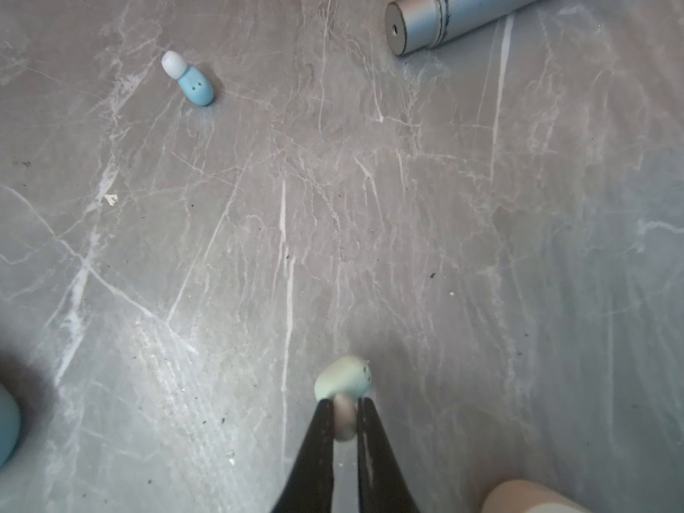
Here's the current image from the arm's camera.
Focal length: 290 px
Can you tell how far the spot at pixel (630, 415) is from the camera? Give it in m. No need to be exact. 0.13 m.
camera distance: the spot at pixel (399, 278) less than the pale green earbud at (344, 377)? No.
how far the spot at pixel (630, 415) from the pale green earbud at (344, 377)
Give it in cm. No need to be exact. 14 cm.
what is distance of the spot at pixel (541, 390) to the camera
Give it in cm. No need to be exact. 13 cm.
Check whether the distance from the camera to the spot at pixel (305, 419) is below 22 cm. Yes.
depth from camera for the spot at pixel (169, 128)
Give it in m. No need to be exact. 0.16 m.
